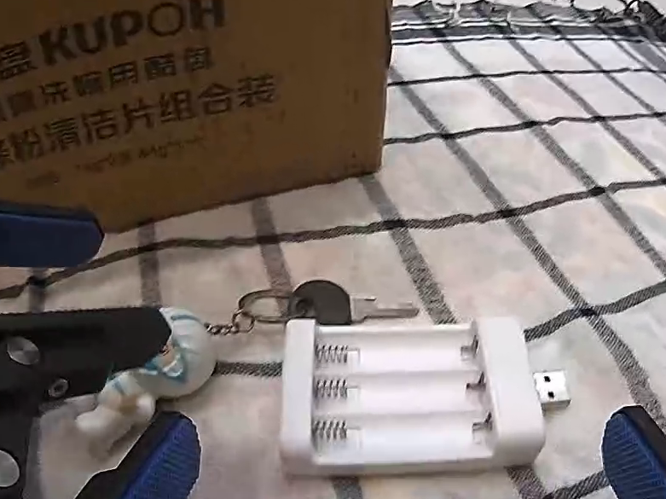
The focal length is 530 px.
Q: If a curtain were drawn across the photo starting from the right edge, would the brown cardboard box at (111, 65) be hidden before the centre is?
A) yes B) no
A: B
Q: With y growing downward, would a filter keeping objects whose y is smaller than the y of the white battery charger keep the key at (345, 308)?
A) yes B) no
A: A
